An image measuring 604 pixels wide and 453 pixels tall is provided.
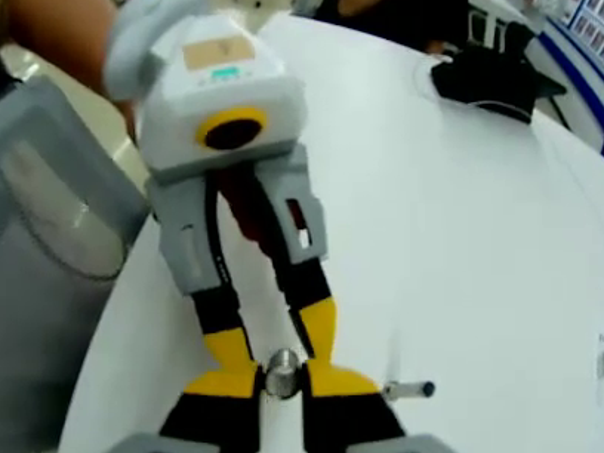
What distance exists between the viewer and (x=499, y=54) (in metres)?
0.346

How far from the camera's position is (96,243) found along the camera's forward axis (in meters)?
0.284

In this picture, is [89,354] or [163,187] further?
[89,354]

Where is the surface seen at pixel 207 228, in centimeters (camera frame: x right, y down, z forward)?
(-4.7, 0.1, 15.2)

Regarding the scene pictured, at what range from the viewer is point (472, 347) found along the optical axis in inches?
9.64

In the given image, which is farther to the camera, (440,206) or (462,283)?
(440,206)

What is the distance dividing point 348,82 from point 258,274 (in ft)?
0.996

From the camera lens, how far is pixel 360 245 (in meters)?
0.279

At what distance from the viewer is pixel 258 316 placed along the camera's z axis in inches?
9.24

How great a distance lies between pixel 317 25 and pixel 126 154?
1072 millimetres

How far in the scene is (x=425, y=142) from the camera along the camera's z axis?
36.5cm

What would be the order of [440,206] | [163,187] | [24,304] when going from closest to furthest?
[163,187] → [24,304] → [440,206]

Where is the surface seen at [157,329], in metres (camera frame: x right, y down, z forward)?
(-0.111, 0.081, 0.215)

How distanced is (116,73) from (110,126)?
151.2 cm

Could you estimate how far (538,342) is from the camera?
0.253 m

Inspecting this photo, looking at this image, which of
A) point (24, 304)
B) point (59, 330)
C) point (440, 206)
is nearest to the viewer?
point (24, 304)

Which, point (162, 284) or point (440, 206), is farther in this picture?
point (440, 206)

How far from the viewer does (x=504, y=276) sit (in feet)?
0.943

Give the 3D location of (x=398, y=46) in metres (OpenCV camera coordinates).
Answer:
(0.188, -0.337, 0.500)

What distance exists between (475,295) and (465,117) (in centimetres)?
28.8

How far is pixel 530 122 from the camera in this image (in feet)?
1.504

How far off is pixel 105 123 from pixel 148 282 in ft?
4.722

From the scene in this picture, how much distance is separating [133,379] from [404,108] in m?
0.438
